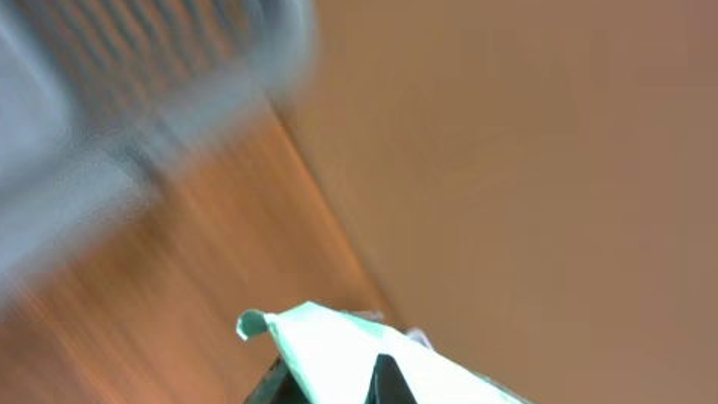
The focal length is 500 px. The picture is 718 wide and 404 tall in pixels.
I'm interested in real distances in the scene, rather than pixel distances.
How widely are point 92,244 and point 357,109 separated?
12.93 inches

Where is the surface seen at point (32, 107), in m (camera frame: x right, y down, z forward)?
(-0.265, -0.077, 0.393)

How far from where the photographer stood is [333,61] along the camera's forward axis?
589mm

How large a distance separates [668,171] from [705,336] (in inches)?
7.57

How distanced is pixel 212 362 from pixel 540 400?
45.6cm

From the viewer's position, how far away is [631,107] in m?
0.436

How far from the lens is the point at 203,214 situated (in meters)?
0.550

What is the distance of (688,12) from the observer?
375mm

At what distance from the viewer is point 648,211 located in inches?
18.67

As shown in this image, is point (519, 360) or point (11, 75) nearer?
point (11, 75)

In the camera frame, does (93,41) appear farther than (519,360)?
No

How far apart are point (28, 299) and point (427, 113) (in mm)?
427

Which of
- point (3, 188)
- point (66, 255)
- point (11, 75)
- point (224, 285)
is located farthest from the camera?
point (224, 285)

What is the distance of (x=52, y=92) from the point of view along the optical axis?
1.333 feet

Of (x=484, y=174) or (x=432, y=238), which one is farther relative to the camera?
(x=432, y=238)

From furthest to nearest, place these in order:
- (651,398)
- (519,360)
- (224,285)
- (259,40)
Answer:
1. (519,360)
2. (651,398)
3. (224,285)
4. (259,40)

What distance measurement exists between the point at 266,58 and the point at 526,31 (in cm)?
26.6

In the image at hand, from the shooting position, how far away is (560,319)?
60.4 cm

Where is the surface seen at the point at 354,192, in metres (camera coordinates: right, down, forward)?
(-0.007, -0.012, 0.676)

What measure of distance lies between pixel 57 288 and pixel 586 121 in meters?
0.499

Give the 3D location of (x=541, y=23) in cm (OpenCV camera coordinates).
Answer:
(16.3, -15.9, 44.6)

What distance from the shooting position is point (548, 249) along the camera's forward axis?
566mm

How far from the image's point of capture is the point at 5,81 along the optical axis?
1.254ft
